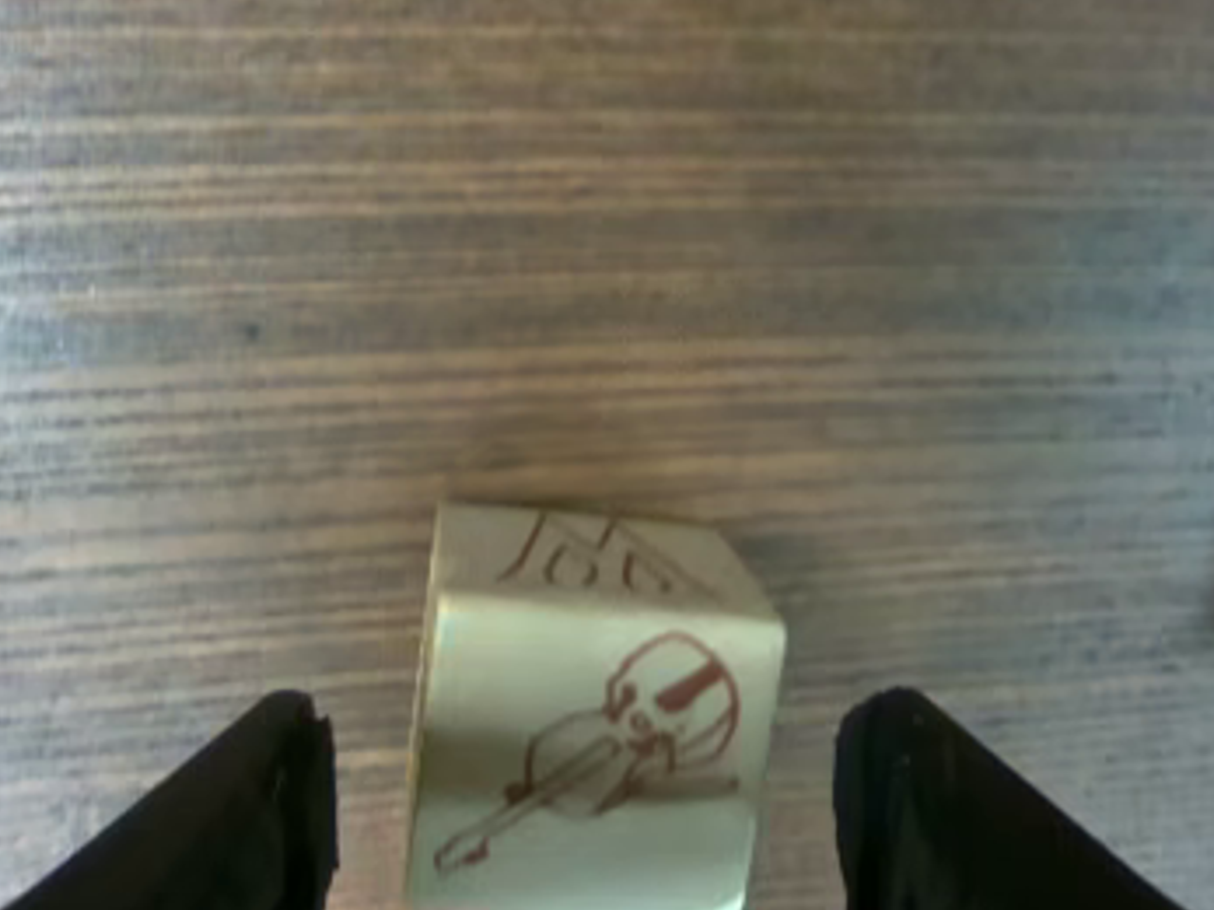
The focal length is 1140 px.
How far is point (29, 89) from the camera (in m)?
0.109
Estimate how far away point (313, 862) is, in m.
0.090
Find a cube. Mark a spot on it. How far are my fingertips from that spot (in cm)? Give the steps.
Where the fingertips would meet: pixel (594, 752), depth ≈ 9.5 cm
Cube: pixel (607, 638), depth ≈ 9.2 cm
Ahead = object depth - fingertip depth = 9.2 - 9.5 = -0.3 cm
Right of the fingertips ≈ 0.1 cm
Down from the fingertips ≈ -1.0 cm
Straight-line distance = √(ahead² + right² + down²) = √((-0.3)² + 0.1² + (-1.0)²) = 1.0 cm
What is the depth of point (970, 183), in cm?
12.4
